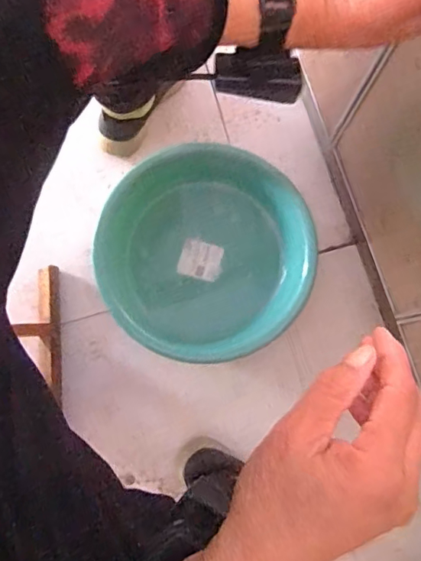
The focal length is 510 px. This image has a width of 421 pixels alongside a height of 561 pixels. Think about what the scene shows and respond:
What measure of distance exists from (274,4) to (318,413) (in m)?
0.273

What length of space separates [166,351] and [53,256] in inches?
11.57

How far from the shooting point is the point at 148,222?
894 millimetres

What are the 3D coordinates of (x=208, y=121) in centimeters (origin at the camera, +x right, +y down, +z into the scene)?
(-0.6, -30.8, 96.4)

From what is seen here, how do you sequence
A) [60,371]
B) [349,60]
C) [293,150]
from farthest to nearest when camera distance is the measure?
[293,150] → [60,371] → [349,60]

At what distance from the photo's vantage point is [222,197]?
877 millimetres

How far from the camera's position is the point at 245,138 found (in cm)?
96.5

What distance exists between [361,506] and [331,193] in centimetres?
75.8

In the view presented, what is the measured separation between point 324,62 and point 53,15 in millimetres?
592

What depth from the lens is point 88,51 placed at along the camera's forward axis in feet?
1.087

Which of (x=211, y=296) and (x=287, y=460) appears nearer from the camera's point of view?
(x=287, y=460)

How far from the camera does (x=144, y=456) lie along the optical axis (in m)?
0.823

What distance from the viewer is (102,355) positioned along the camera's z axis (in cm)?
89.0

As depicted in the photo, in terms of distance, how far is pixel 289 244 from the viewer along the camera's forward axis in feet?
2.775

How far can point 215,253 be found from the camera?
0.890 metres

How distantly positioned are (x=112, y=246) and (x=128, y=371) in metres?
0.220

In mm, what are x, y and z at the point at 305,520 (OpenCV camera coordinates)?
(42, 105, 234)

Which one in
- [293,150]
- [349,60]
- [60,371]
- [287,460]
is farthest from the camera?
[293,150]

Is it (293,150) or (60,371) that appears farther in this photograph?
(293,150)

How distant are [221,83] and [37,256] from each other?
0.609 meters

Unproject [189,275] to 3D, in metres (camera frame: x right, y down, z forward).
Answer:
(-0.038, -0.013, 0.895)

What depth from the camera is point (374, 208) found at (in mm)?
786
